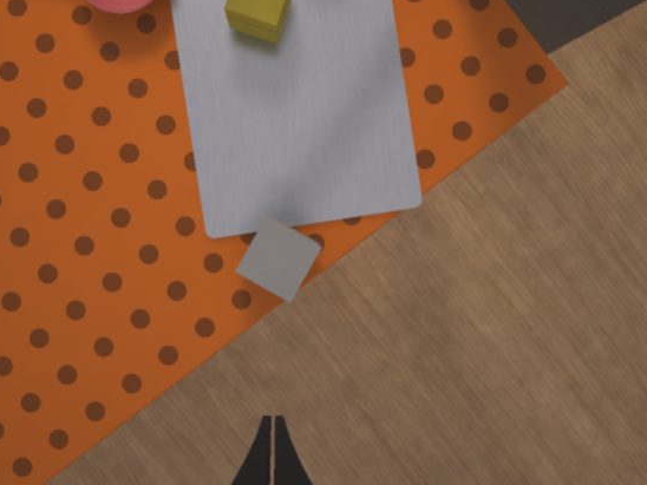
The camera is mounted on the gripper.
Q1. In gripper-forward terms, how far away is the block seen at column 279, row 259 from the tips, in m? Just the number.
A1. 0.294

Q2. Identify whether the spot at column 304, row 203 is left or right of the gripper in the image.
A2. right

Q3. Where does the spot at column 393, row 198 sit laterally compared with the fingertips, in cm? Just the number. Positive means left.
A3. -11.9

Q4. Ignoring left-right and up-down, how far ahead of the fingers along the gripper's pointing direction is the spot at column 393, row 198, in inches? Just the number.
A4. 13.9

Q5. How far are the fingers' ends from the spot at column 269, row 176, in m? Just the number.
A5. 0.363

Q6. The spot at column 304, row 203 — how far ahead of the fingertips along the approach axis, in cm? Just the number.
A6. 35.3

